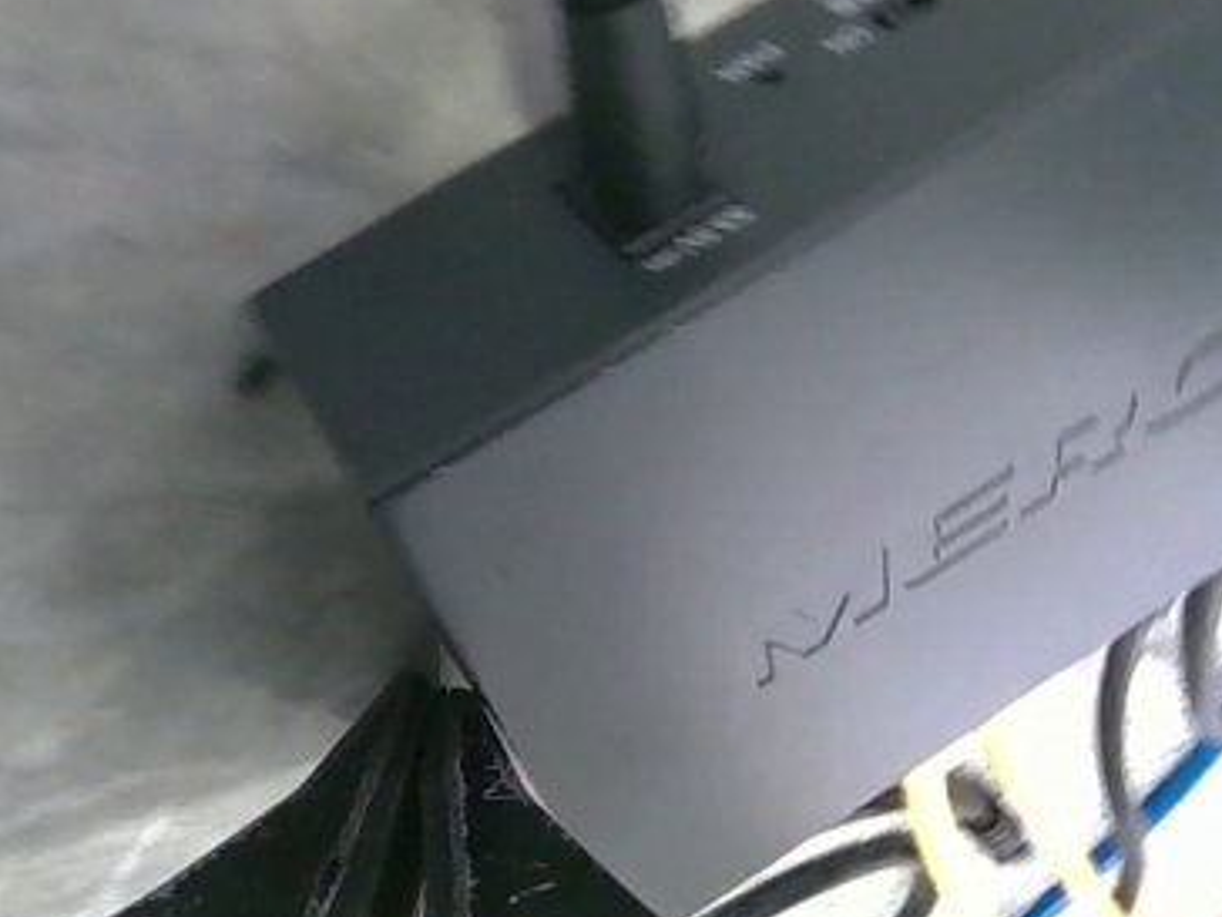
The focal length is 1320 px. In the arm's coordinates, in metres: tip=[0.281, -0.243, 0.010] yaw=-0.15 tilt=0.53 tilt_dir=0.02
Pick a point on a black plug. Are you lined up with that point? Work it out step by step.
Black plug: pixel (622, 85)
Where the gripper would land: (421, 700)
Offset right in the image ≈ 0.009 m
Offset up in the image ≈ 0.077 m
Image right, in the arm's axes = (cos(yaw), sin(yaw)) = (cos(-0.15), sin(-0.15)) = (0.989, -0.149)
Image up, in the arm's axes = (-sin(yaw), cos(yaw)) = (0.149, 0.989)
Move = offset right × image right + offset up × image up = 0.009 × (0.989, -0.149) + 0.077 × (0.149, 0.989) = (0.020, 0.075) m
Goal = tip + move = (0.281, -0.243) + (0.020, 0.075) = (0.301, -0.168) m
Length of the move = √(0.020² + 0.075²) = 0.078 m
Lined up (within 0.02 m)? 0.078 ≥ 0.02, so no
